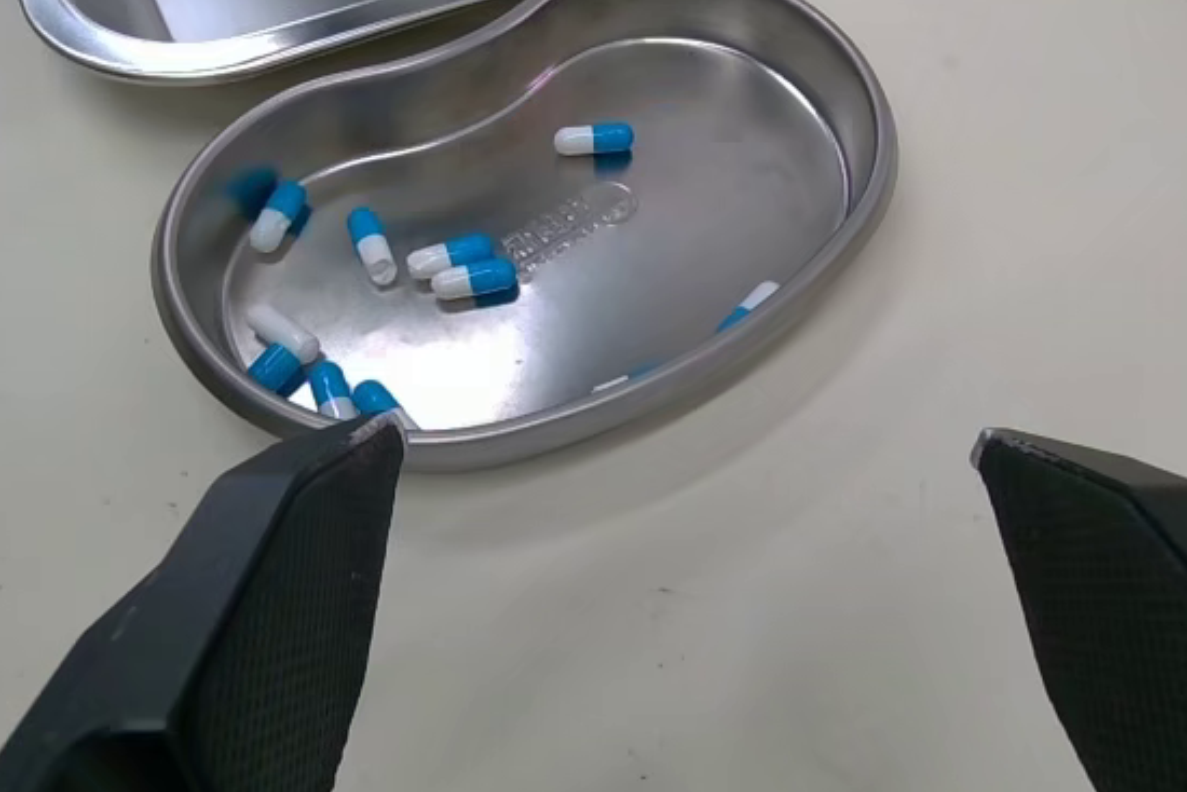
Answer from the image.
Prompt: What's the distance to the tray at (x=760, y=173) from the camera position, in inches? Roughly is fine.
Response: That's 9 in.

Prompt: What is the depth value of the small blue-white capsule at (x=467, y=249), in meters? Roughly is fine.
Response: It's 0.20 m away.

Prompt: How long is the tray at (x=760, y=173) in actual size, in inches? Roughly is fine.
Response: I make the tray at (x=760, y=173) about 7 in.

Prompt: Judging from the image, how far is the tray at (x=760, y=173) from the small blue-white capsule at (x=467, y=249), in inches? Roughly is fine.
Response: Approximately 3 in.

